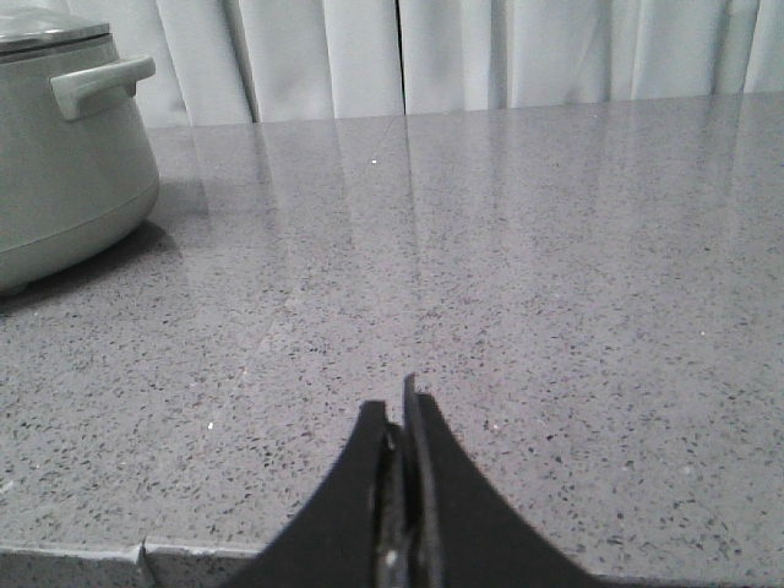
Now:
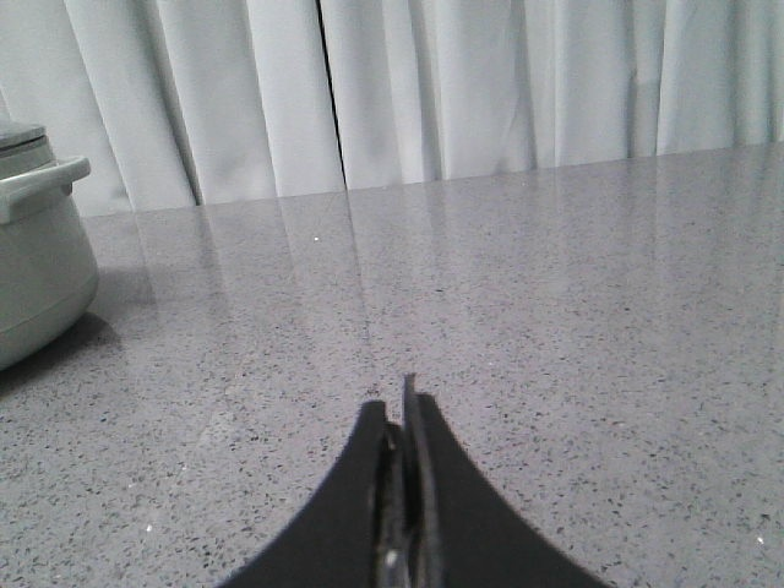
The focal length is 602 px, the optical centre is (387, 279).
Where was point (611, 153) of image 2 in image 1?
[695, 88]
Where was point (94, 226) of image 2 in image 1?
[153, 137]
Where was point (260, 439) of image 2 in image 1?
[319, 351]
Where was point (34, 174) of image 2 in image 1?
[100, 70]
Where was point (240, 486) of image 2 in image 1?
[300, 394]
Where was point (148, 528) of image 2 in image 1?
[210, 426]
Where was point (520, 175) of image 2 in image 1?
[592, 107]
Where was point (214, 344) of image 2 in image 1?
[272, 258]
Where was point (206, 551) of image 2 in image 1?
[267, 452]
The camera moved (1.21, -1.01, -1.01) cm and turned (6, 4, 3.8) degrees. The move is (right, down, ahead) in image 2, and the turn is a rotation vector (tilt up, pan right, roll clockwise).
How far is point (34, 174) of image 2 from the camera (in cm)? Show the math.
Match in image 1: (100, 70)
Lens distortion: small
Corrected for the turn = (100, 70) rotated by (-6, -4, -3.8) degrees = (44, 153)
Shift in y = 153 - 174 = -21 px
Pixels from centre = 153 - 279 = -126 px
Depth = (focal length × move down - pixels from centre × move ahead) / shift = (602 × (-1.01) - (-126) × (-1.01)) / (-21) = (-608.02 - 127.26) / (-21) = -735.28 / (-21) = 35.0 cm
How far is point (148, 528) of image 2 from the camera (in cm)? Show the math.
Match in image 1: (210, 426)
Lens distortion: small
Corrected for the turn = (210, 426) rotated by (-6, -4, -3.8) degrees = (169, 513)
Shift in x = 169 - 148 = 21 px
Pixels from centre = 169 - 387 = -218 px
Depth = (focal length × move right - pixels from centre × move ahead) / shift = (602 × 1.21 - (-218) × (-1.01)) / 21 = (728.42 - 220.18) / 21 = 508.24 / 21 = 24.2 cm
